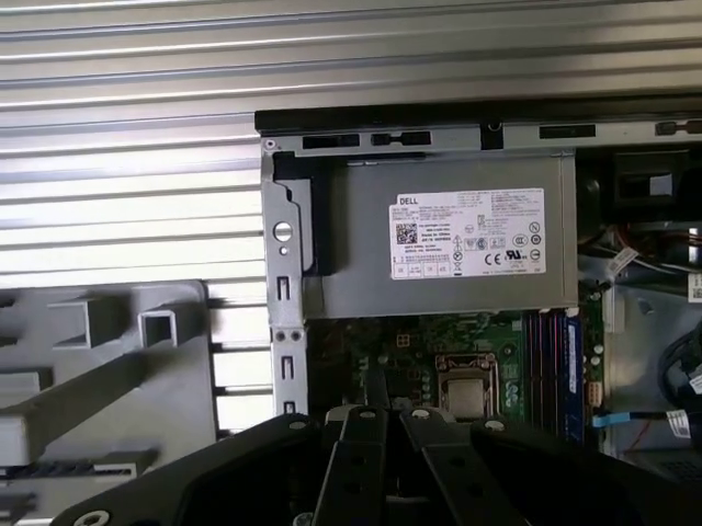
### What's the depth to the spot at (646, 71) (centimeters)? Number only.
35.4

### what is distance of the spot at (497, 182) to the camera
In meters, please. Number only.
0.215

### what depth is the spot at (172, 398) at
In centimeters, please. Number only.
37.9

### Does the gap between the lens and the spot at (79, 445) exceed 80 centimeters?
No

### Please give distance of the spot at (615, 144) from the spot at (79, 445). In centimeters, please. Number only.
46.2

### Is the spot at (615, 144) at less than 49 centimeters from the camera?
Yes

